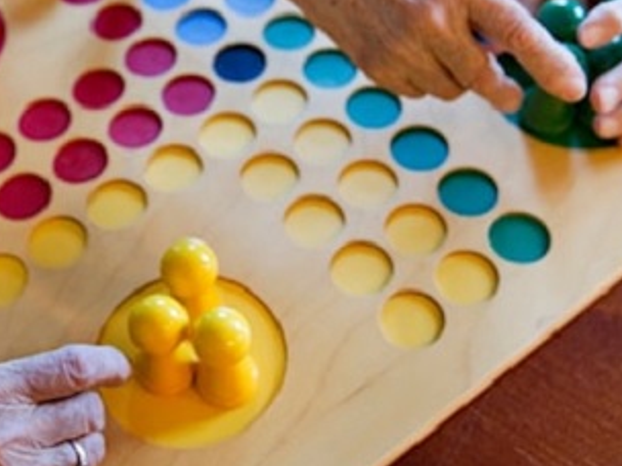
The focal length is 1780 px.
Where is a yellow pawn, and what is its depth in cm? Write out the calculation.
Location: (226, 358)
Endpoints: (217, 307), (232, 407)
Size in the image = sqrt((232 - 217)^2 + (407 - 307)^2) = 101 px
Physical size ≈ 4.4 cm
Depth = focal length * physical size / size in the image = 1780 * 4.4 / 101 = 77.5 cm
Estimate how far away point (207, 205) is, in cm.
85.0
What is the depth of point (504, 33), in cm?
79.4
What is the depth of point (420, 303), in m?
0.807
